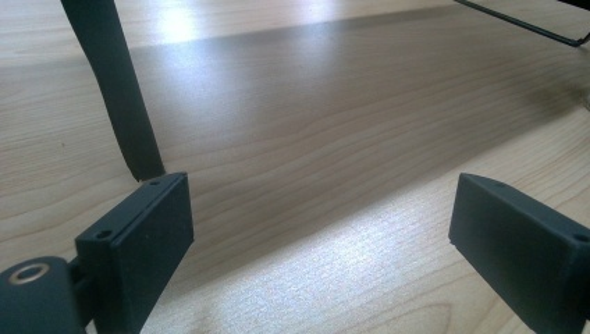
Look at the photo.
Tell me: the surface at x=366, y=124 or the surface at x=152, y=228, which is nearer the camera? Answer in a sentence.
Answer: Pretty sure it's the surface at x=152, y=228.
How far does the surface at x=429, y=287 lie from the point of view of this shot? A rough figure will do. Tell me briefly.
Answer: 13 cm or so.
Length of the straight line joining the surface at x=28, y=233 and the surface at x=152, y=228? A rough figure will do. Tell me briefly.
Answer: Approximately 11 cm.
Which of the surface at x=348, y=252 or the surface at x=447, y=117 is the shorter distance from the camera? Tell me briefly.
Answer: The surface at x=348, y=252, I think.
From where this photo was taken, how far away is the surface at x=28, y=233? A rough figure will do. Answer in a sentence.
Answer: I'd estimate 13 cm.
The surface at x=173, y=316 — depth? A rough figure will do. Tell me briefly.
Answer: 11 cm.
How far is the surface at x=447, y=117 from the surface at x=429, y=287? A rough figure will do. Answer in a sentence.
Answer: I'd say 14 cm.
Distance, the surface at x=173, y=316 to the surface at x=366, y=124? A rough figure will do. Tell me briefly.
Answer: Somewhere around 16 cm.
